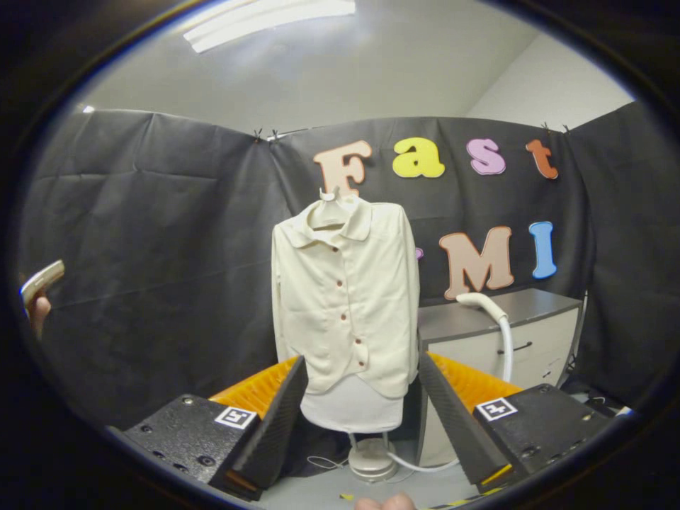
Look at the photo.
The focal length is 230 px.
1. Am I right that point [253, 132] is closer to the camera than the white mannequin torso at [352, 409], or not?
No
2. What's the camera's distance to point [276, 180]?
About 101.7 centimetres
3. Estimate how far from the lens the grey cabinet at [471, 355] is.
About 46.8 centimetres
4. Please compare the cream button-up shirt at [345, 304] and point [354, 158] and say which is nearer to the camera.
The cream button-up shirt at [345, 304]
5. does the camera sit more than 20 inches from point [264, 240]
Yes
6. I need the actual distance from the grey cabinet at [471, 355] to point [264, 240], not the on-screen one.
About 83.8 centimetres
